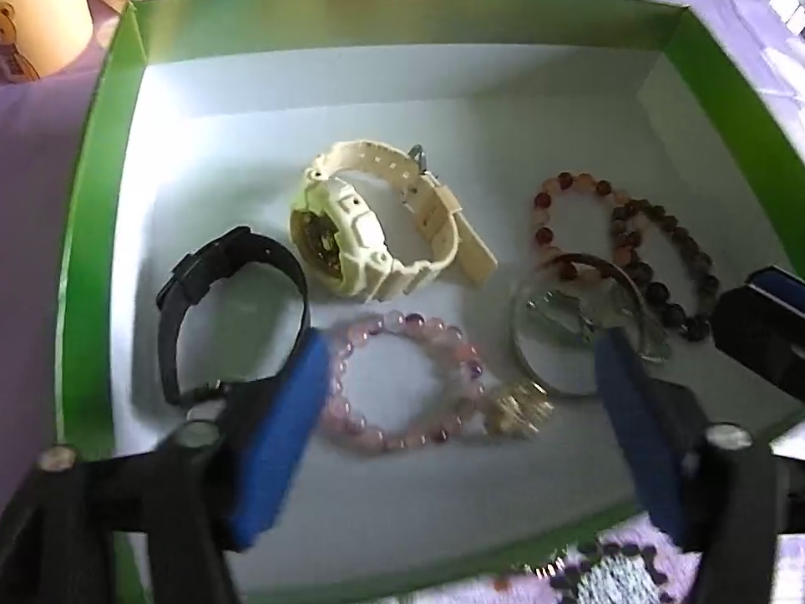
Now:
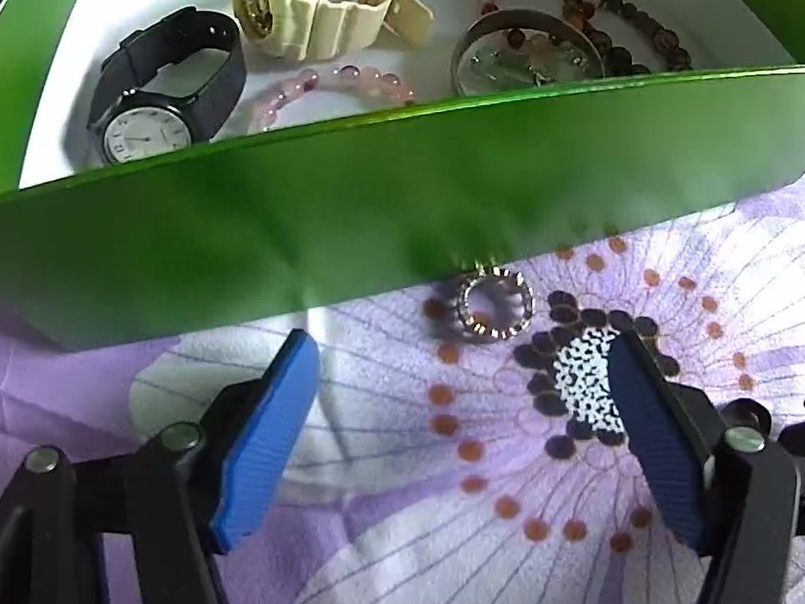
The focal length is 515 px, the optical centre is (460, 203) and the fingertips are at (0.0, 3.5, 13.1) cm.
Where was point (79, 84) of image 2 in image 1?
[134, 299]
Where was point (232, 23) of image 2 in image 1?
[292, 257]
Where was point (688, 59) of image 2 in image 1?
[716, 287]
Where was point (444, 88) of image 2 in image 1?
[503, 344]
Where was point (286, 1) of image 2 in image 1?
[360, 266]
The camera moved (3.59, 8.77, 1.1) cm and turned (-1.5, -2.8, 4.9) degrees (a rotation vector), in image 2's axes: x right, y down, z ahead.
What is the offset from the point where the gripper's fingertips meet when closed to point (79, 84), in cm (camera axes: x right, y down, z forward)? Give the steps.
Match in image 1: (134, 299)
Lens distortion: too large to triangulate
Depth by eye ≈ 14.7 cm
Right of the camera ≈ -14.0 cm
Down from the camera ≈ -4.3 cm
Offset = (right, down, depth) - fingertips = (-14.0, -4.3, 14.7) - (0.0, 3.5, 13.1) = (-14.0, -7.8, 1.6) cm
Between the fingers? no
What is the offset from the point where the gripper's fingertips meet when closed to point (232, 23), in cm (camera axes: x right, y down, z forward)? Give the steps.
Match in image 1: (292, 257)
Lens distortion: too large to triangulate
Depth by eye ≈ 16.8 cm
Right of the camera ≈ -8.4 cm
Down from the camera ≈ -6.6 cm
Offset = (right, down, depth) - fingertips = (-8.4, -6.6, 16.8) - (0.0, 3.5, 13.1) = (-8.4, -10.1, 3.7) cm
Between the fingers? no
